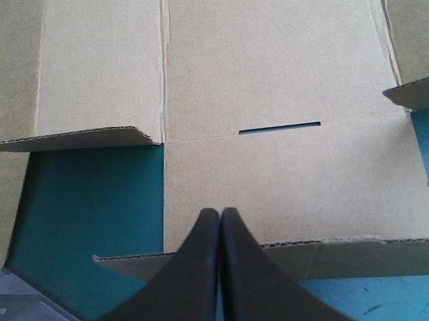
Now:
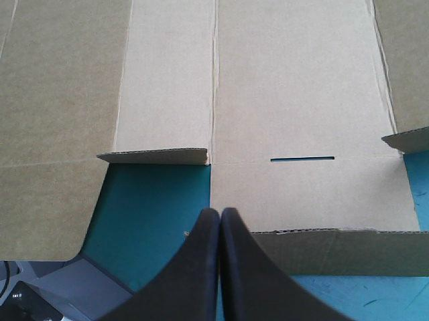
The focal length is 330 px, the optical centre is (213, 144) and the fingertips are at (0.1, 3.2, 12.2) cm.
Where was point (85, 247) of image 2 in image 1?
[12, 259]
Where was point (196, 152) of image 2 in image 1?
[131, 131]
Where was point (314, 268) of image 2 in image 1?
[297, 273]
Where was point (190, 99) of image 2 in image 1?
[133, 60]
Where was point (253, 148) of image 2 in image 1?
[216, 119]
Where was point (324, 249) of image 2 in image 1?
[304, 262]
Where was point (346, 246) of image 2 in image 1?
[335, 257]
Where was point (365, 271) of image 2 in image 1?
[366, 274]
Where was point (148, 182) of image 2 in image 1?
[84, 171]
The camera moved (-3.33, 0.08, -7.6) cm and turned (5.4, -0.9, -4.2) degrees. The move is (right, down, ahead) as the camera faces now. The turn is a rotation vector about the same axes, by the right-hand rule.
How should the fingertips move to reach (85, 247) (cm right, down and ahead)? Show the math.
Same point in image 1: (12, 259)
Lens distortion: small
Without the rotation = (12, 259) rotated by (-5.4, 0.9, 4.2) degrees = (3, 278)
Disparity in x = 3 - 85 = -82 px
Pixels from centre = 3 - 213 = -210 px
Depth = (focal length · move right - pixels from centre · move ahead) / disparity = (330 · (-3.33) - (-210) · (-7.6)) / (-82) = (-1098.9 - 1596) / (-82) = -2694.9 / (-82) = 32.9 cm
Right of the camera ≈ -12.6 cm
Down from the camera ≈ 10.2 cm
From the fingertips = (right, down, depth) - fingertips = (-12.6, 10.2, 32.9) - (0.1, 3.2, 12.2) = (-12.7, 7.0, 20.7) cm
Would the fingertips close on that exact spot? no
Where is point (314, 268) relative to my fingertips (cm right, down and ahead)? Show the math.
Same point in image 1: (297, 273)
Lens distortion: small
Without the rotation = (297, 273) rotated by (-5.4, 0.9, 4.2) degrees = (295, 317)
Disparity in y = 317 - 268 = 49 px
Pixels from centre = 317 - 144 = 173 px
Depth = (focal length · move down - pixels from centre · move ahead) / disparity = (330 · 0.08 - 173 · (-7.6)) / 49 = (26.4 - (-1314.8)) / 49 = 1341.2 / 49 = 27.4 cm
Right of the camera ≈ 8.2 cm
Down from the camera ≈ 10.1 cm
From the fingertips = (right, down, depth) - fingertips = (8.2, 10.1, 27.4) - (0.1, 3.2, 12.2) = (8.1, 6.9, 15.2) cm
Would the fingertips close on that exact spot? no
